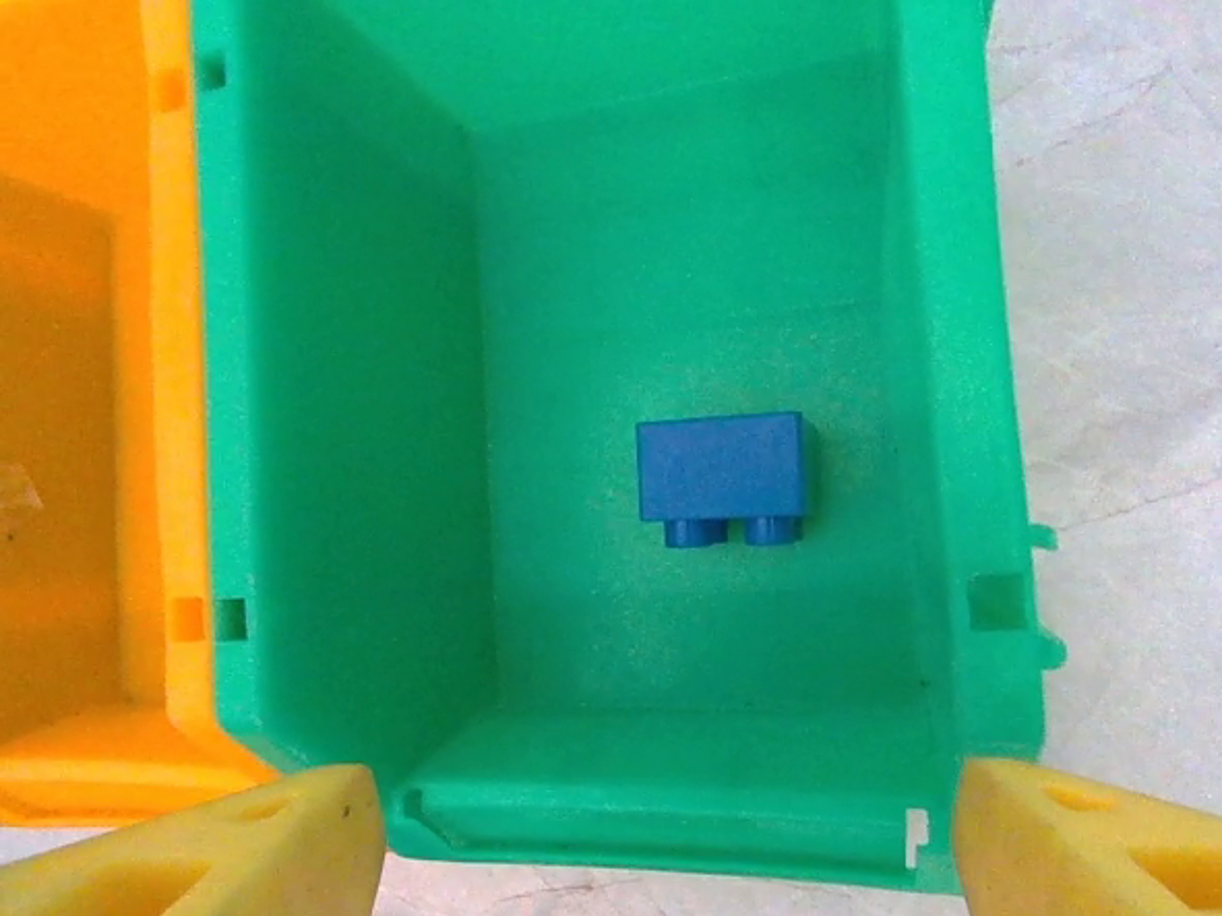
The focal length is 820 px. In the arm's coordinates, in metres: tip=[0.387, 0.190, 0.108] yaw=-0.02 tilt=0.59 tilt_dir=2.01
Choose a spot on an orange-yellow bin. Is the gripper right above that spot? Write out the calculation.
Orange-yellow bin: pixel (112, 739)
Spot straight below the gripper: (780, 681)
Gap right in the image ≈ -0.158 m
Gap up in the image ≈ -0.015 m
Image right, in the arm's axes = (cos(yaw), sin(yaw)) = (cos(-0.02), sin(-0.02)) = (1.000, -0.020)
Image up, in the arm's axes = (-sin(yaw), cos(yaw)) = (0.020, 1.000)
Move = gap right * image right + gap up * image up = -0.158 * (1.000, -0.020) + (-0.015) * (0.020, 1.000) = (-0.158, -0.012) m
Target = tip + move = (0.387, 0.190) + (-0.158, -0.012) = (0.229, 0.178) m
Distance to move = sqrt((-0.158)^2 + (-0.012)^2) = 0.158 m
Lined up (within 0.02 m)? 0.158 >= 0.02, so no
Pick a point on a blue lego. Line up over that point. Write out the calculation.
Blue lego: pixel (710, 470)
Spot straight below the gripper: (780, 681)
Gap right in the image ≈ -0.007 m
Gap up in the image ≈ 0.044 m
Image right, in the arm's axes = (cos(yaw), sin(yaw)) = (cos(-0.02), sin(-0.02)) = (1.000, -0.020)
Image up, in the arm's axes = (-sin(yaw), cos(yaw)) = (0.020, 1.000)
Move = gap right * image right + gap up * image up = -0.007 * (1.000, -0.020) + 0.044 * (0.020, 1.000) = (-0.006, 0.044) m
Target = tip + move = (0.387, 0.190) + (-0.006, 0.044) = (0.381, 0.234) m
Distance to move = sqrt((-0.006)^2 + 0.044^2) = 0.044 m
Lined up before the move (within 0.02 m)? 0.044 >= 0.02, so no
